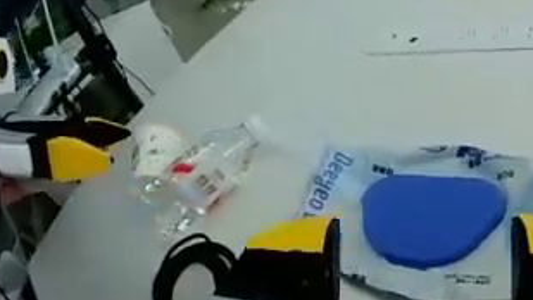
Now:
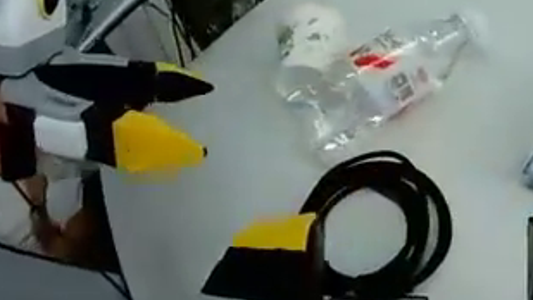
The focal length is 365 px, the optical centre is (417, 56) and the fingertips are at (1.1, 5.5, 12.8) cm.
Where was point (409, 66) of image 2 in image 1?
[207, 169]
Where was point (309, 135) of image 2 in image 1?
[155, 226]
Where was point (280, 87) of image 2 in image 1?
[134, 191]
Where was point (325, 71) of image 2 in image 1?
[160, 177]
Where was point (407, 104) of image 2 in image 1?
[218, 196]
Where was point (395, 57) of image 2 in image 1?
[195, 164]
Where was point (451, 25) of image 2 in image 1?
[241, 131]
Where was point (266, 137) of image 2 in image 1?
[129, 230]
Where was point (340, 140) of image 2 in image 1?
[174, 228]
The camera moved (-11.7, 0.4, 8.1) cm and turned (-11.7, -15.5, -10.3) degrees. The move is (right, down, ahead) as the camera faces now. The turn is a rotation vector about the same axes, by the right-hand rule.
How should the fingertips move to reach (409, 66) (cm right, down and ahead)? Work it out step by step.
Same point in image 1: (207, 169)
Lens distortion: too large to triangulate
Depth by eye ≈ 27.2 cm
Right of the camera = (x - centre x) * depth / focal length = (409 - 417) * 27.2 / 365 = -0.6 cm
Down from the camera = (y - centre y) * depth / focal length = (66 - 56) * 27.2 / 365 = 0.7 cm
From the fingertips = (right, down, depth) - fingertips = (-0.6, 0.7, 27.2) - (1.1, 5.5, 12.8) = (-1.7, -4.8, 14.4) cm
Would closing now pinch that exact spot? no
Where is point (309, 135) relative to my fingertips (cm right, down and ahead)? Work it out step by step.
Same point in image 1: (155, 226)
Lens distortion: too large to triangulate
Depth by eye ≈ 27.9 cm
Right of the camera ≈ -8.6 cm
Down from the camera ≈ 6.4 cm
From the fingertips = (right, down, depth) - fingertips = (-8.6, 6.4, 27.9) - (1.1, 5.5, 12.8) = (-9.7, 0.9, 15.1) cm
Would closing now pinch that exact spot? no
